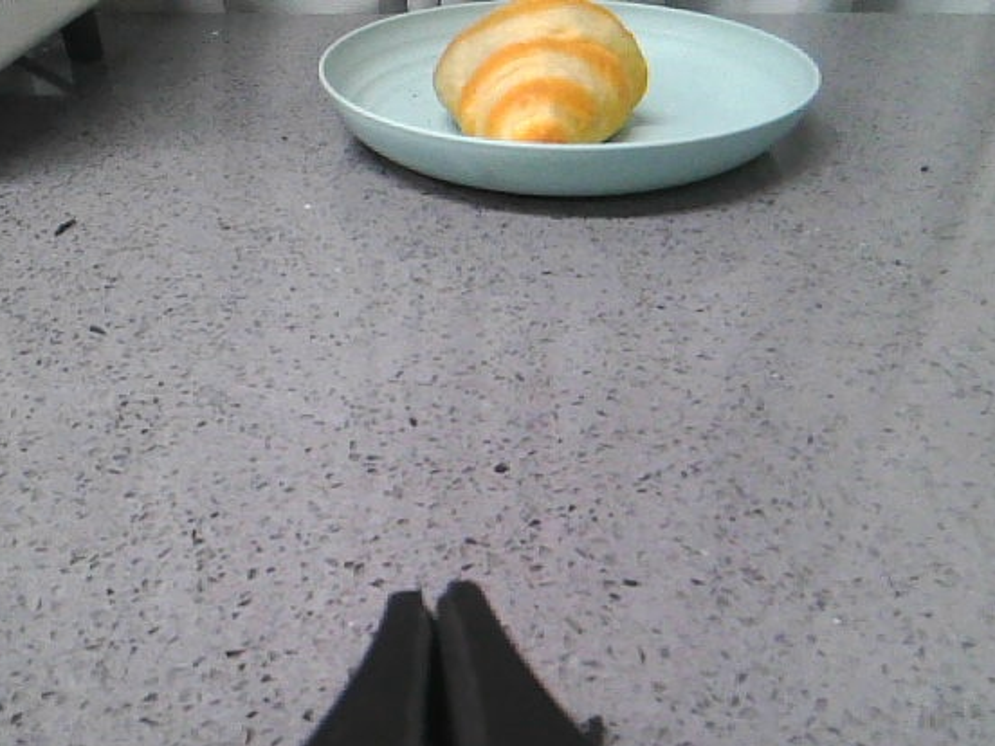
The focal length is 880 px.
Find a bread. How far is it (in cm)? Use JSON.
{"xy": [541, 69], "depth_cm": 32.4}
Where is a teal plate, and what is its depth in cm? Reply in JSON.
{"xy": [720, 100], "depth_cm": 38.7}
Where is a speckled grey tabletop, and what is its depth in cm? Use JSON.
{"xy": [127, 451], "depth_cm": 21.3}
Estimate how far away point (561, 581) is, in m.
0.180
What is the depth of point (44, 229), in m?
0.308
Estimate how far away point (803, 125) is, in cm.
38.1
